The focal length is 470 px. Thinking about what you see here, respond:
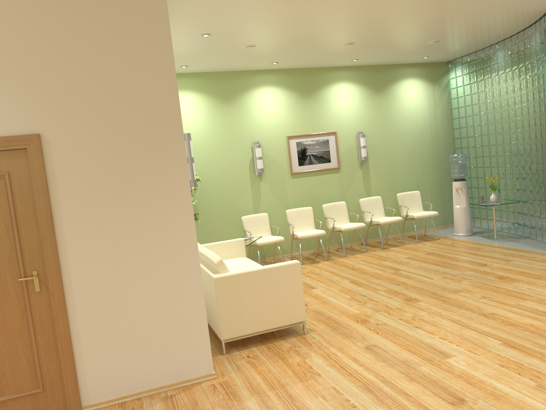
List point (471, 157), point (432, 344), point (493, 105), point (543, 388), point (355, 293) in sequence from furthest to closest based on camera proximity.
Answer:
point (471, 157)
point (493, 105)
point (355, 293)
point (432, 344)
point (543, 388)

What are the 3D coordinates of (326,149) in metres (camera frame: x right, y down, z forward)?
(0.99, -1.02, 8.72)

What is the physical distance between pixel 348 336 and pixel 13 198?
312cm

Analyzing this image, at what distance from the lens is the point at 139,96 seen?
365 cm

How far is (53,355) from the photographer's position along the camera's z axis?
11.6 feet

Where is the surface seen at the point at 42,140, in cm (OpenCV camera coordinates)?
(-168, -47, 343)

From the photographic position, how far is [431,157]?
31.2 feet

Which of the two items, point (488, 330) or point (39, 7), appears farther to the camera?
point (488, 330)

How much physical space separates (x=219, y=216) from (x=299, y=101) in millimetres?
2525

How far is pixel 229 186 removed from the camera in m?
8.13

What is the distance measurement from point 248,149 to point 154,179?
181 inches

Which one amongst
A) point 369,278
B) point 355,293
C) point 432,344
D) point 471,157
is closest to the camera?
point 432,344

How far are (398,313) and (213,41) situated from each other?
157 inches

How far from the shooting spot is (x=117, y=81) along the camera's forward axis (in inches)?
141

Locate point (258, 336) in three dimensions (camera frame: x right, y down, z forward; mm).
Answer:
(-149, 1333, 4796)

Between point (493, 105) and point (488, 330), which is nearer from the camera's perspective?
point (488, 330)

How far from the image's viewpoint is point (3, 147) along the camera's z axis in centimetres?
334

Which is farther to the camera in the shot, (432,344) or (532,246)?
(532,246)

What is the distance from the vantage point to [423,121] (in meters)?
9.41

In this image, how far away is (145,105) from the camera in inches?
144

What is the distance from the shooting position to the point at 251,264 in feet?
19.1

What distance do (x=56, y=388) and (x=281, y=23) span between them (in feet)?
14.5

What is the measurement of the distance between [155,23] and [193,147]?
14.0 ft
